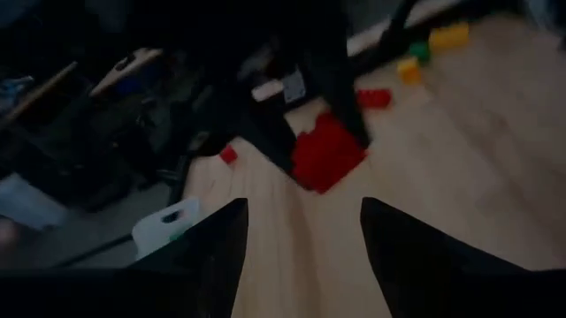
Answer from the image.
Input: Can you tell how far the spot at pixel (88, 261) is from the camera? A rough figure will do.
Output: 2.3 m
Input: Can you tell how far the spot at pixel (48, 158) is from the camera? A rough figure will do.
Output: 2.7 m
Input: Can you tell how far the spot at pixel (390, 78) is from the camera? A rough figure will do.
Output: 0.6 m
